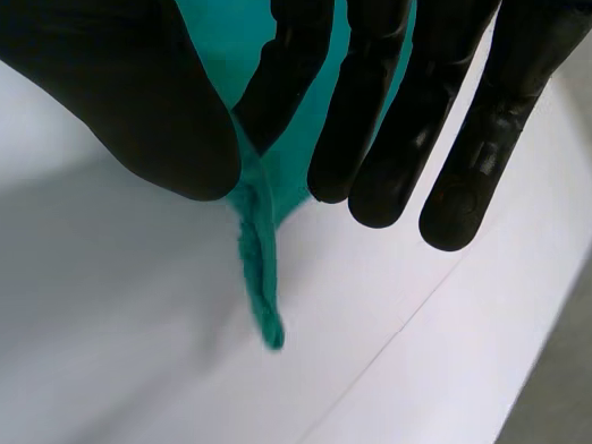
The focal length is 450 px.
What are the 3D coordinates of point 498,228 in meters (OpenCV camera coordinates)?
(0.189, 0.006, 0.409)

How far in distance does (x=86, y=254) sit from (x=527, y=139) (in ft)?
1.563

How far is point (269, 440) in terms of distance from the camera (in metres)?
0.223

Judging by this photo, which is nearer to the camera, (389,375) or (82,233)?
(82,233)

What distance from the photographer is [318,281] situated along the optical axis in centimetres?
26.7

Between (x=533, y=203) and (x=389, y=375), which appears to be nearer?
(x=389, y=375)

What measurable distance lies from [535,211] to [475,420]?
0.246 metres

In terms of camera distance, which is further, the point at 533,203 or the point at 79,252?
the point at 533,203

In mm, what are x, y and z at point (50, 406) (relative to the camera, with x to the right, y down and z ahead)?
(-95, 72, 173)

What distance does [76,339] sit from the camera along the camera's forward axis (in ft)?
0.604

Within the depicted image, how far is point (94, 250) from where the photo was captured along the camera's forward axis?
197mm

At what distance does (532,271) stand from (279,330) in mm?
310

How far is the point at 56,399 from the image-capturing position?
175 mm

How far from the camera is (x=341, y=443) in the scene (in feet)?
0.815

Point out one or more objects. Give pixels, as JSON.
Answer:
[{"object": "green towel", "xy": [258, 264]}]

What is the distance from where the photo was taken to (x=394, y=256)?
0.313m

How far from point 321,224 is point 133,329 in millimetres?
128

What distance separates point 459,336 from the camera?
336 millimetres
